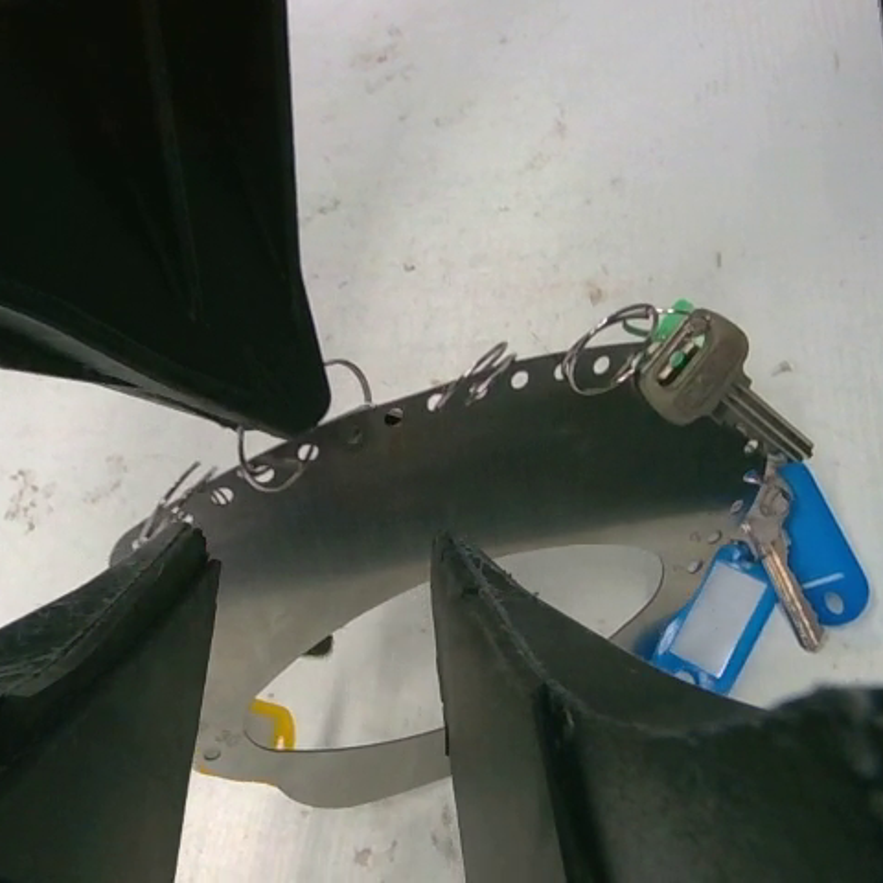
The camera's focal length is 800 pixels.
<question>Looking at a transparency of this image from its reverse side, is the silver key at <690, 381> to the right or left?</question>
<answer>Left</answer>
<question>Which is safer from a crop that removes the top part of the photo, the blue tag at <707, 642> or the silver key at <690, 381>?</question>
<answer>The blue tag</answer>
<question>If this photo were printed as a transparency, would the blue tag at <707, 642> appear on the left or right when viewed face-down?</question>
<answer>Left</answer>
<question>To protect a centred gripper from the silver key at <690, 381>, on which side should a bumper pad go, left or right?</question>
<answer>Right</answer>
